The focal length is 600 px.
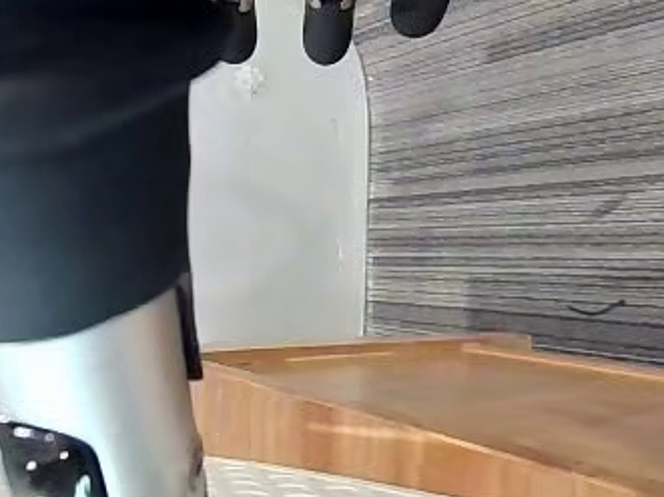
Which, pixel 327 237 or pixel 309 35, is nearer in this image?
pixel 309 35

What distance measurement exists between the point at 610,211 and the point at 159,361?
57.6 centimetres

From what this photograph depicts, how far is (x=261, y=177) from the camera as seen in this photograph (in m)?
0.61

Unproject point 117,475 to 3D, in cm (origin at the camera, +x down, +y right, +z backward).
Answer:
(2.3, -2.2, -6.1)

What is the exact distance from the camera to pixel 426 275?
71.0 centimetres

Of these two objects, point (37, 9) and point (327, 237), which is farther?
point (327, 237)

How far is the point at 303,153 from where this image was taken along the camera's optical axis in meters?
0.66

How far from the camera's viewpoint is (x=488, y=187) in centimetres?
66.1

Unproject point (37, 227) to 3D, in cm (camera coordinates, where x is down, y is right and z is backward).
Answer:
(-0.2, -2.4, -4.7)

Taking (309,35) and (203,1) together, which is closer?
(203,1)

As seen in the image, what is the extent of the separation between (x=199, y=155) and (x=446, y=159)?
0.951ft

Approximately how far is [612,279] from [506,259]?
0.10m

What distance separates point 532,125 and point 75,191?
2.080 ft

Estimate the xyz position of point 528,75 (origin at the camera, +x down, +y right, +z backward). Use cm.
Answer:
(-17.5, 19.4, -63.5)

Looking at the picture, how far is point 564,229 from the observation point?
1.973 ft

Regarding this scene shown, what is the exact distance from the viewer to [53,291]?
5.0 centimetres

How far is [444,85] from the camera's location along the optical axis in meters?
0.71

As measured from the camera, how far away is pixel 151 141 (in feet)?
0.17

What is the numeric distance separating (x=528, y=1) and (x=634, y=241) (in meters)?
0.26

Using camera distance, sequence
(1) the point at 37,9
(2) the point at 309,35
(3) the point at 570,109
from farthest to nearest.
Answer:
(3) the point at 570,109 > (2) the point at 309,35 > (1) the point at 37,9

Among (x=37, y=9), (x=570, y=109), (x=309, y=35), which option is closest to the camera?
(x=37, y=9)

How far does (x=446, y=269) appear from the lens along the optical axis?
689 mm

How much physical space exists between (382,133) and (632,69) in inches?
11.16
